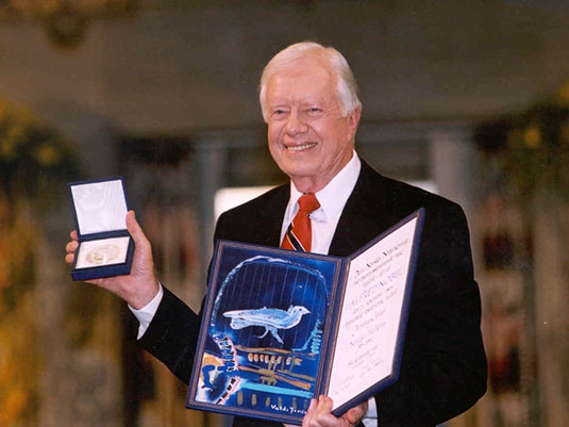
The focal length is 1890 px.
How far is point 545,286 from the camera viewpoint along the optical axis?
6109 mm

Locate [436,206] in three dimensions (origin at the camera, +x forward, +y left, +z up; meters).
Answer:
(5.64, -0.45, 0.02)

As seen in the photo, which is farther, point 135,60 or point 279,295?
point 135,60

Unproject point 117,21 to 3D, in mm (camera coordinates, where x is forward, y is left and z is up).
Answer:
(6716, 593, 679)

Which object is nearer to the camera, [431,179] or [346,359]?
[346,359]

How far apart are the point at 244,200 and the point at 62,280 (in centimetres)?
82

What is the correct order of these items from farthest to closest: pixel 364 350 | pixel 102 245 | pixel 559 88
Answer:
1. pixel 559 88
2. pixel 102 245
3. pixel 364 350

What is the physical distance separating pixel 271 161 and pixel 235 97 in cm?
28

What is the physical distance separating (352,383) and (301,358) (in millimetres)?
324

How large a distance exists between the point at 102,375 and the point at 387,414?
2253 millimetres

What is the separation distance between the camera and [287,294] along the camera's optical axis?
14.7ft

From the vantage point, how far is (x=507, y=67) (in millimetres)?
6179

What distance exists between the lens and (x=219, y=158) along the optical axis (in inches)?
255

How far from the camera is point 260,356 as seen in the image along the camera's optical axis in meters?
4.48

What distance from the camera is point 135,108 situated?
21.8ft

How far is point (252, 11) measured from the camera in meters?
6.52

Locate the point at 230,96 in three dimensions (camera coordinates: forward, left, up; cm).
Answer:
(649, 19, 40)

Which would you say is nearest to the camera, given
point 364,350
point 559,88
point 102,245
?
point 364,350

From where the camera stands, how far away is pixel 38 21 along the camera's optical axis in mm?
6863

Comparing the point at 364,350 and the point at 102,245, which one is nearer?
the point at 364,350

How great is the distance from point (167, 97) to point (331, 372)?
2465 millimetres

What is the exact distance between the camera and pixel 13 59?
6.84 meters

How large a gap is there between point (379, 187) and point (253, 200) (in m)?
0.77
